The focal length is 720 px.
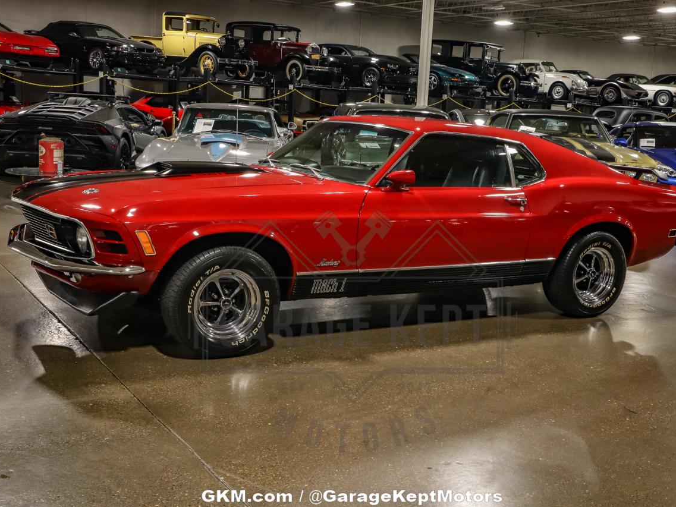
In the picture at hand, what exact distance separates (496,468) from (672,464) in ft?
2.73

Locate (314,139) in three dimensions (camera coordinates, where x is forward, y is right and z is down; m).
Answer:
(5.17, -0.17, -0.82)

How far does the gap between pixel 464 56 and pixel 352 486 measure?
71.9 ft

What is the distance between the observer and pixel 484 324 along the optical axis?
5232mm

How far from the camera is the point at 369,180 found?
179 inches

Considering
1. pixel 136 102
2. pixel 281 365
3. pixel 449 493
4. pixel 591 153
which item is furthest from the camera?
pixel 136 102

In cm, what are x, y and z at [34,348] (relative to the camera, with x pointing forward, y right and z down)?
(426, -179, 56)

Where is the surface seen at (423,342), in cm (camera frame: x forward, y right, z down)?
(476, 57, 59)

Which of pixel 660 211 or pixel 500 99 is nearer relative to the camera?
pixel 660 211

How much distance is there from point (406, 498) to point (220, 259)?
5.89 feet

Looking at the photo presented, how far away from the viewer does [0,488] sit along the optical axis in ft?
9.04

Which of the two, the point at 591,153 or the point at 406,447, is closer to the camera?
the point at 406,447

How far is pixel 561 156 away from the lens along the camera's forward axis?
5.24m

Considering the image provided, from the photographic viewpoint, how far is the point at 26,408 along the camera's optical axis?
3468mm

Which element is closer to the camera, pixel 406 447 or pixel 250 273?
pixel 406 447

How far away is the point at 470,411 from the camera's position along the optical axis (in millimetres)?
3693

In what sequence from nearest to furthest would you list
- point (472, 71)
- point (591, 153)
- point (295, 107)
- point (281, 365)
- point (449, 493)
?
point (449, 493), point (281, 365), point (591, 153), point (472, 71), point (295, 107)

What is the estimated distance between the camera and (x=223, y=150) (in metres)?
8.71

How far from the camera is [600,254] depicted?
535 cm

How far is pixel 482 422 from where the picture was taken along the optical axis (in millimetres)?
3560

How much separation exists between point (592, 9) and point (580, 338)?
2585cm

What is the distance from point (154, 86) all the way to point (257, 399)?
78.3ft

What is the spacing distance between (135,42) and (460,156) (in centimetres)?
1537
